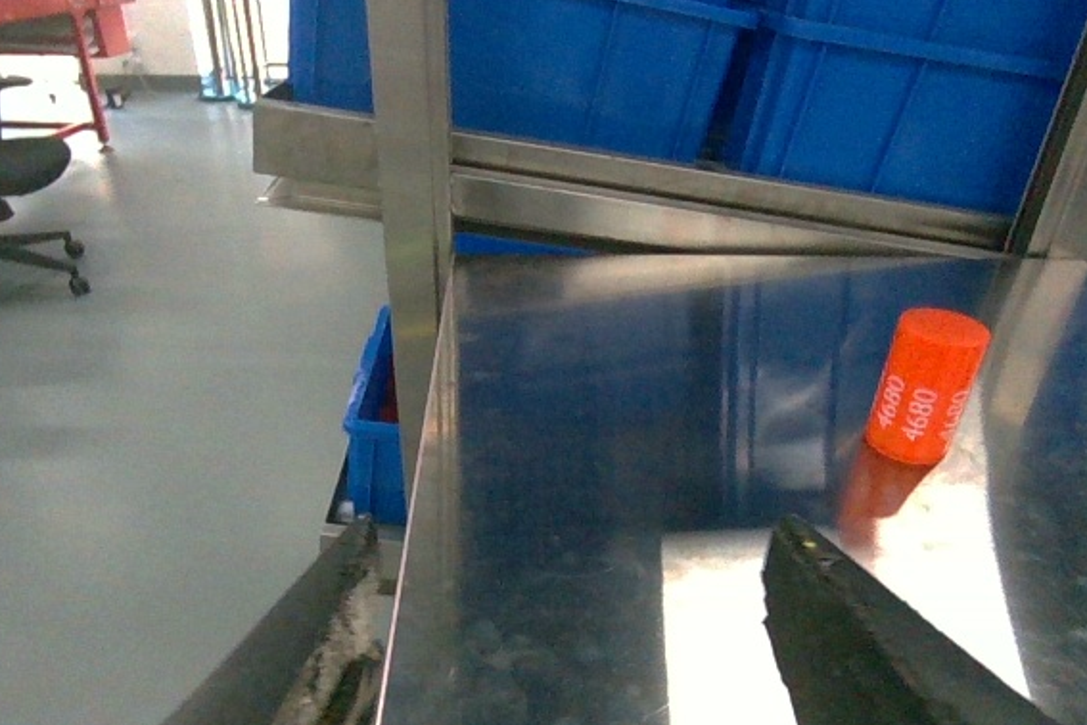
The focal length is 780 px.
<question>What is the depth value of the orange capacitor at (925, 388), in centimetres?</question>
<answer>Roughly 43.6 centimetres.</answer>
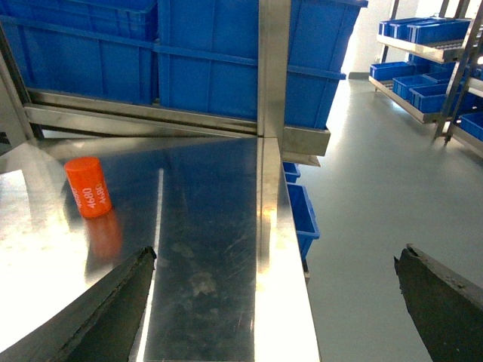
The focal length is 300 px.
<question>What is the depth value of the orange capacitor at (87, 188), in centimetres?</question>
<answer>Roughly 44.2 centimetres.</answer>
